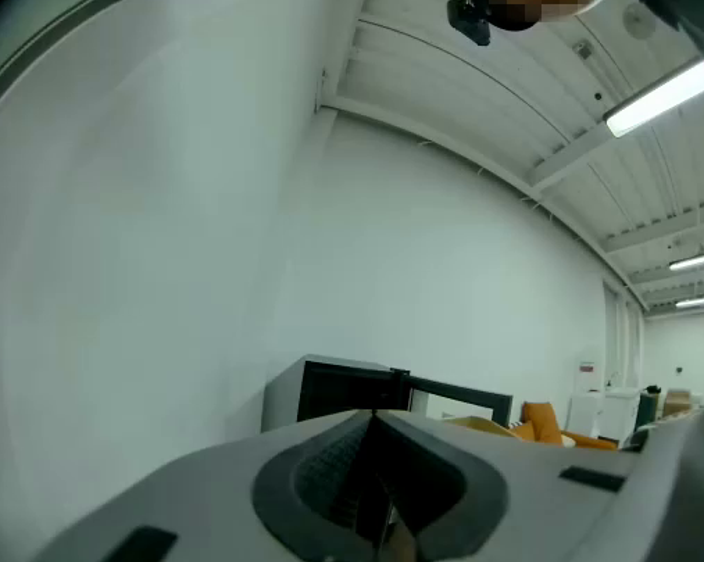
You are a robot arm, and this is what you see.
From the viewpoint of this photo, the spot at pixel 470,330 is 1.2 metres away.
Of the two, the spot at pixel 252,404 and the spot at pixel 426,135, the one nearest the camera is the spot at pixel 252,404.
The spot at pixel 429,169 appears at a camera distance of 1.5 metres.
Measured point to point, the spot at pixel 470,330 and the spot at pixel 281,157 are 1.5 metres apart.
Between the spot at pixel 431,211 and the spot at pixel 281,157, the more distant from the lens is the spot at pixel 431,211.
